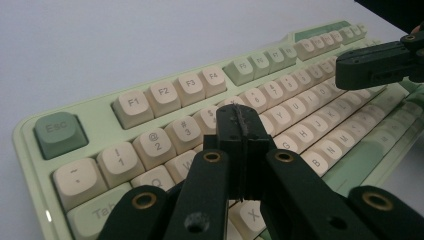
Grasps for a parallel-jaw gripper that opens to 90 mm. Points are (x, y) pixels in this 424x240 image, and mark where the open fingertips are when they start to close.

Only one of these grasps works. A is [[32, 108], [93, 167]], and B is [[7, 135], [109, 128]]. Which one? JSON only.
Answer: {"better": "B", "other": "blocked"}

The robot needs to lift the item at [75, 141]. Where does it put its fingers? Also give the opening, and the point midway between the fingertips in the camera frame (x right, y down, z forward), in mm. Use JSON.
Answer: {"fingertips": [[10, 155], [101, 119]], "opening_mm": 40, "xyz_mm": [-74, 8, 106]}

